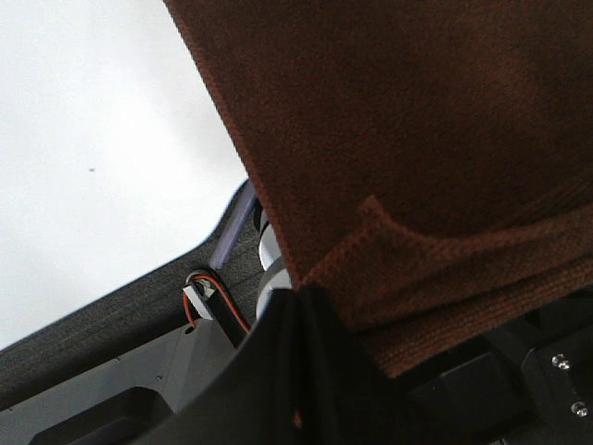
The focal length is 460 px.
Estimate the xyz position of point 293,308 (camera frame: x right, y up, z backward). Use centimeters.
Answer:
(0.0, -2.4, -10.4)

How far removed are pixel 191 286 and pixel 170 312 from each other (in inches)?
3.30

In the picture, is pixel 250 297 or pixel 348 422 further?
pixel 250 297

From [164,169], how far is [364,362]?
0.209m

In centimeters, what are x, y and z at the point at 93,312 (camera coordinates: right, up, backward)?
(-42.2, -23.2, -96.5)

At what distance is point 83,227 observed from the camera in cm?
27.5

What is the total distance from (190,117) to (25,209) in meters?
0.113

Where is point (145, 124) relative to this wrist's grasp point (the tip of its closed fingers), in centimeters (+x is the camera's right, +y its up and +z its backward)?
(-8.4, 7.5, -13.8)

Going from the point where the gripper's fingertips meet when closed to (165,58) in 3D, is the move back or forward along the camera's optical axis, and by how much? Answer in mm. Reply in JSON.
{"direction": "forward", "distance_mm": 128}

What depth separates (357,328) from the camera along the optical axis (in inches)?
4.69

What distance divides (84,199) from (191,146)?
7.1 centimetres

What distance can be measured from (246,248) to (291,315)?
0.884 m

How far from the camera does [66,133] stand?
0.258 m

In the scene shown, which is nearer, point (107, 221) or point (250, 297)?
point (107, 221)

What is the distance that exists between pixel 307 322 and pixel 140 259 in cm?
20.8

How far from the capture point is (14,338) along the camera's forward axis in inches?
11.65

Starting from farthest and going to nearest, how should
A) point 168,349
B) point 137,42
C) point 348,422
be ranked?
point 168,349
point 137,42
point 348,422

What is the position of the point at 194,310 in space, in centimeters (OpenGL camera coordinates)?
(-21.5, -23.1, -98.0)

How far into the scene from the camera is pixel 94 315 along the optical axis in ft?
3.170

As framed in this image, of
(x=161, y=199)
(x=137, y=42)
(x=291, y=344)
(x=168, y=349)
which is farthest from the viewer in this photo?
(x=168, y=349)

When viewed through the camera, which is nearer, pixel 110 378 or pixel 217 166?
pixel 217 166

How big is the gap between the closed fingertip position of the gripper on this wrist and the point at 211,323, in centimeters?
89.6

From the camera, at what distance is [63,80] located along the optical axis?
9.85 inches

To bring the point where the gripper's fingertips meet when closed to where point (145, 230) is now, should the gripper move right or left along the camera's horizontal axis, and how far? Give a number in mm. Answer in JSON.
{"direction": "left", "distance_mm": 90}

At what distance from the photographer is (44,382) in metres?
1.022

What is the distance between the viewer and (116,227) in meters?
0.276

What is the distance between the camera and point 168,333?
39.05 inches
